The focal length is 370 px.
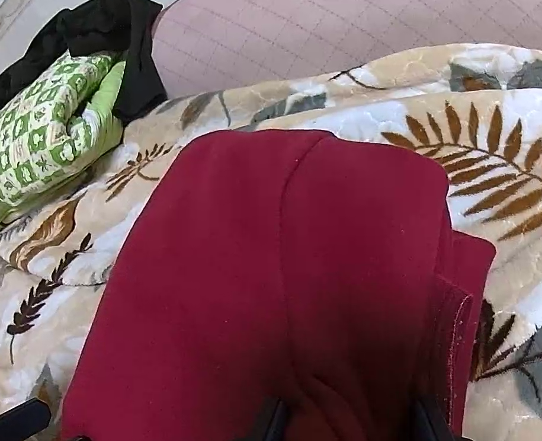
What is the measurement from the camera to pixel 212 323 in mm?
145

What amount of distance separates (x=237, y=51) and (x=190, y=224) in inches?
13.05

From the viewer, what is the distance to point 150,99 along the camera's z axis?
1.615 feet

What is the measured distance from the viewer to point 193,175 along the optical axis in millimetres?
219

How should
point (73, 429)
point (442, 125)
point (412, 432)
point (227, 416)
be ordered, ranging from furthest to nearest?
point (442, 125), point (73, 429), point (227, 416), point (412, 432)

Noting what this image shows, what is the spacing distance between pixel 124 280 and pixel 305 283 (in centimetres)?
10.7

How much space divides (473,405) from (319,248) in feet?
0.310

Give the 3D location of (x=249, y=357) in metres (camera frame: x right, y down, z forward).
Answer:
(-0.009, 0.050, 0.129)

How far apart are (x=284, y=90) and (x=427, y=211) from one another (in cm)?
32.7

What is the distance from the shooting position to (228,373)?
12.9cm

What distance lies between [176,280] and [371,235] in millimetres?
92

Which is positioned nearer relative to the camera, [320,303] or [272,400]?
[272,400]

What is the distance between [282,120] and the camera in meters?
0.333

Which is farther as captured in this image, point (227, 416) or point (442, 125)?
point (442, 125)

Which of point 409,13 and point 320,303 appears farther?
point 409,13

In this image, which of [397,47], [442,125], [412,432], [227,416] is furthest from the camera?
[397,47]

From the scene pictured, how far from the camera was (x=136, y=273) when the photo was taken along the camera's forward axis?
0.186 metres

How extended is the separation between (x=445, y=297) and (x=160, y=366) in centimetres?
11.9

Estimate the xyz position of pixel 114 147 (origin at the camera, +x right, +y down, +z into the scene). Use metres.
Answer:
(-0.250, -0.126, 0.538)

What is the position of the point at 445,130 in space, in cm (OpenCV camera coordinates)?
(13.1, -7.8, 26.1)

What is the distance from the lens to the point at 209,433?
4.56 inches

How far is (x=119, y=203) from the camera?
0.388m

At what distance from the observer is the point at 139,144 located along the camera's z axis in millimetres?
515
